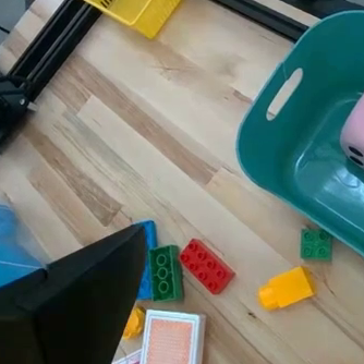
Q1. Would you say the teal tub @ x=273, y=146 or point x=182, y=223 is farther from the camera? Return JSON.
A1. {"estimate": "point x=182, y=223"}

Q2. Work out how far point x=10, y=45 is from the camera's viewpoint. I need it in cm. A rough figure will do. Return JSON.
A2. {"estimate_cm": 75}

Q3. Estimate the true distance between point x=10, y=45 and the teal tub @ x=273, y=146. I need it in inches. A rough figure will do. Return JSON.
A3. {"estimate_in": 24}

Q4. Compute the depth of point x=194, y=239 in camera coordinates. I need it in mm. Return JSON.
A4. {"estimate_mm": 436}

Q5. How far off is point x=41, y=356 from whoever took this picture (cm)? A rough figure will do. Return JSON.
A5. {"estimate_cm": 7}

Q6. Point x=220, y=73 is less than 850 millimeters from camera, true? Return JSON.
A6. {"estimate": true}

